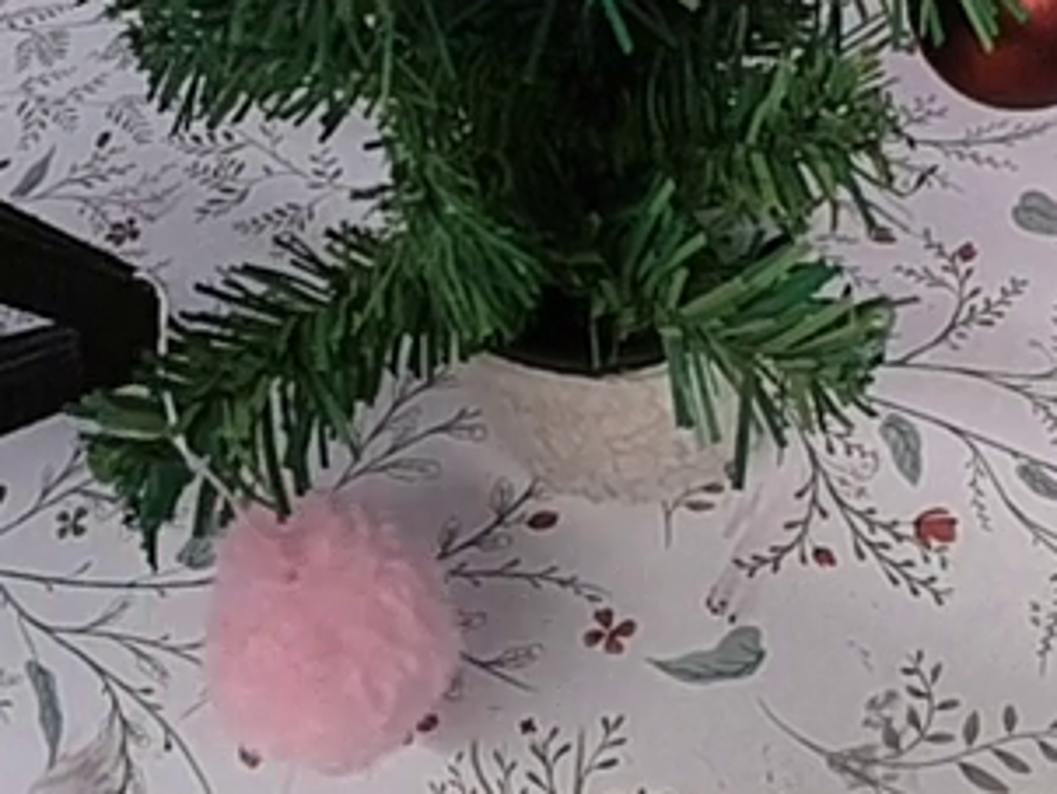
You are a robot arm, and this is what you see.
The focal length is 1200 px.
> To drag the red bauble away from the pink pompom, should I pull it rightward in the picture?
Yes.
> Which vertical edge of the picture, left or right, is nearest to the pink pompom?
Left.
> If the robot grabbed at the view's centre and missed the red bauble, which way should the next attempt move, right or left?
Right.
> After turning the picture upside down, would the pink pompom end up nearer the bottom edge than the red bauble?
No.
